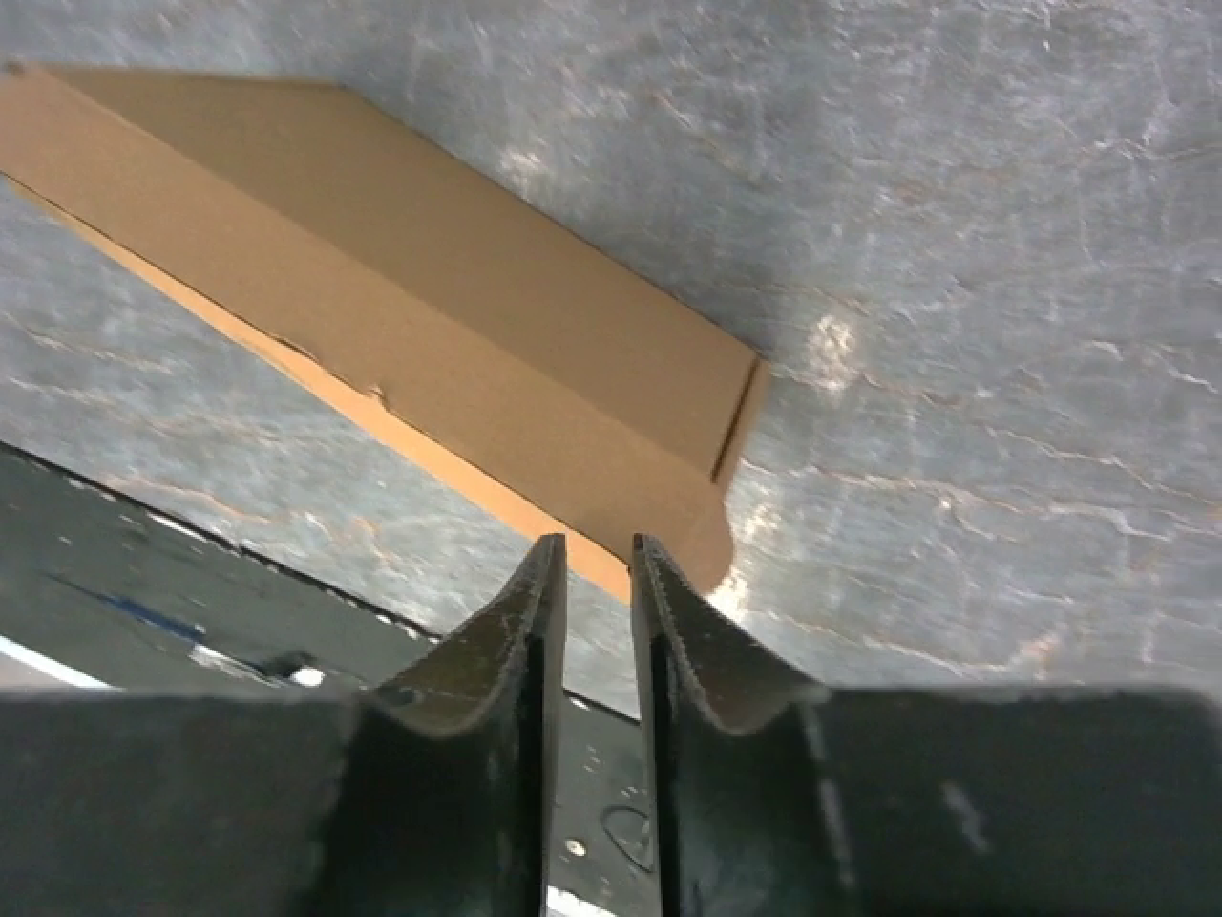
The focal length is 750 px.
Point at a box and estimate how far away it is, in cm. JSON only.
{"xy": [443, 314], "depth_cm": 18.7}
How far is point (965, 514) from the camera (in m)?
0.29
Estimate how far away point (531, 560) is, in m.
0.13
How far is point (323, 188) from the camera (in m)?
0.21
